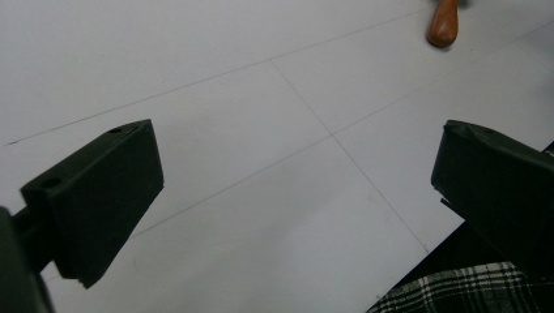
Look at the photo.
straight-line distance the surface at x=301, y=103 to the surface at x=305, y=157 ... 5.2 cm
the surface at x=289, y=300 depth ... 16.2 cm
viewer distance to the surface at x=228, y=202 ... 18.4 cm
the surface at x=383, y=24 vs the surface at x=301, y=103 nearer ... the surface at x=301, y=103
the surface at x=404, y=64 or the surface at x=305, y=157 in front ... the surface at x=305, y=157
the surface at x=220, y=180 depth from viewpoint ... 19.1 cm
